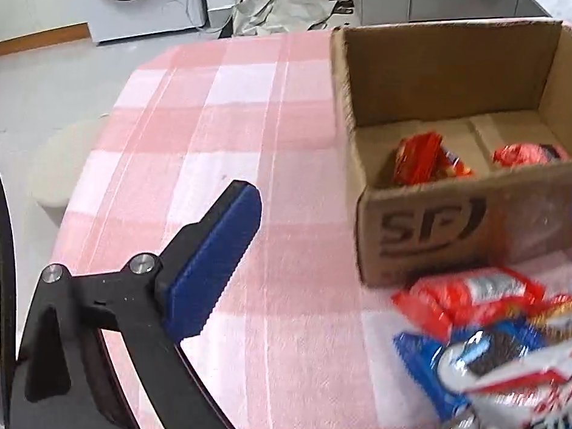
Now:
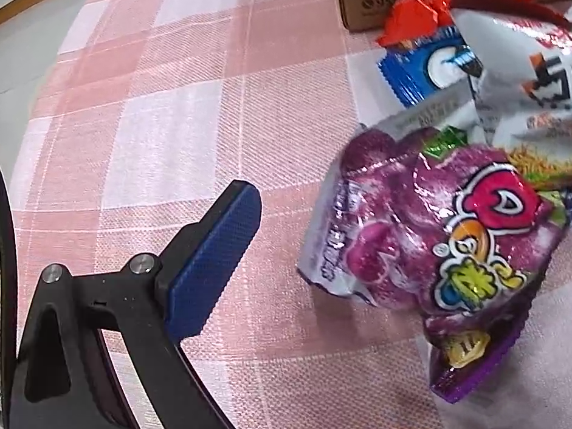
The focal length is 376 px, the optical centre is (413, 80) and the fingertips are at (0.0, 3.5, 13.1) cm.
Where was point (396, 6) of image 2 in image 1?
[413, 297]
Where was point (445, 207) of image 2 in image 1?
out of view
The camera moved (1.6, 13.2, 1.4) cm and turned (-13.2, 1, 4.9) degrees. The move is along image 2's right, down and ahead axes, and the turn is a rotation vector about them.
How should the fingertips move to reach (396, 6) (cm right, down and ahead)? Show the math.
Match in image 1: (413, 297)
Lens distortion: too large to triangulate
Depth ~ 22.2 cm
Right of the camera = (x - centre x) * depth / focal length = (396 - 413) * 22.2 / 376 = -1.0 cm
Down from the camera = (y - centre y) * depth / focal length = (6 - 80) * 22.2 / 376 = -4.4 cm
From the fingertips = (right, down, depth) - fingertips = (-1.0, -4.4, 22.2) - (0.0, 3.5, 13.1) = (-1.0, -7.9, 9.1) cm
Is that point where the fingertips would close? no
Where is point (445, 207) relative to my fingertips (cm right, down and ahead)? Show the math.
Match in image 1: out of view, so can't triangulate
Depth ~ 11.0 cm
Right of the camera ~ 1.0 cm
Down from the camera ~ 3.9 cm
From the fingertips = (right, down, depth) - fingertips = (1.0, 3.9, 11.0) - (0.0, 3.5, 13.1) = (1.0, 0.4, -2.1) cm
Is that point where the fingertips would close? yes
